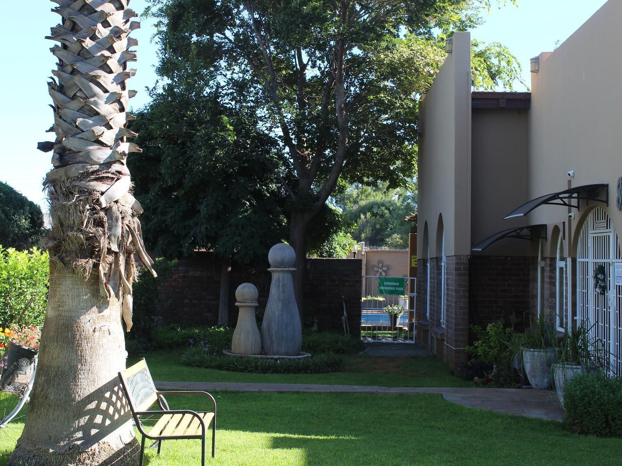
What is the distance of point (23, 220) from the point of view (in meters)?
24.8

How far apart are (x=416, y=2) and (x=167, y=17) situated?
743 cm

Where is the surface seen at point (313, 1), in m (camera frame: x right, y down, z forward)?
(0.06, -5.78, 16.55)

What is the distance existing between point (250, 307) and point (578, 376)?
704 centimetres

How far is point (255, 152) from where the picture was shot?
1766 centimetres

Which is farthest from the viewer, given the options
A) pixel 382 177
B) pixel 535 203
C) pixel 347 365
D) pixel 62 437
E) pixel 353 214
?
pixel 353 214

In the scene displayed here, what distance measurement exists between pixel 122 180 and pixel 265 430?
10.6 ft

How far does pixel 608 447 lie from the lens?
6.58 m

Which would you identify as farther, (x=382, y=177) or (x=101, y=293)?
(x=382, y=177)

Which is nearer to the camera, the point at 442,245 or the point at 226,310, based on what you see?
the point at 442,245

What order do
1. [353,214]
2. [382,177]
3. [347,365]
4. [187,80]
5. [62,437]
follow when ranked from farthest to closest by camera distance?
[353,214]
[382,177]
[187,80]
[347,365]
[62,437]

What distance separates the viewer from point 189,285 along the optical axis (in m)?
19.0

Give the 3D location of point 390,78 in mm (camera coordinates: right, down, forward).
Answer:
(2091, -4082, 17505)

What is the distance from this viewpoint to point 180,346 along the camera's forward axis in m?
15.5

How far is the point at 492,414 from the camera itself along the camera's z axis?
8.36 meters

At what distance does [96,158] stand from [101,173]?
0.13 m

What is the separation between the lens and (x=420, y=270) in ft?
62.1

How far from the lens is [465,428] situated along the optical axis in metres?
7.63

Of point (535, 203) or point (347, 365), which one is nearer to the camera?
point (535, 203)

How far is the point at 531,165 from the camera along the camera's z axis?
13179mm

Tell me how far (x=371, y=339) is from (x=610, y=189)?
11.2 meters

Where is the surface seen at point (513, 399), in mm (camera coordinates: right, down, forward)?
(2871, 2355, 9340)

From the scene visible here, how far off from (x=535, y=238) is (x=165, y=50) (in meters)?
11.6
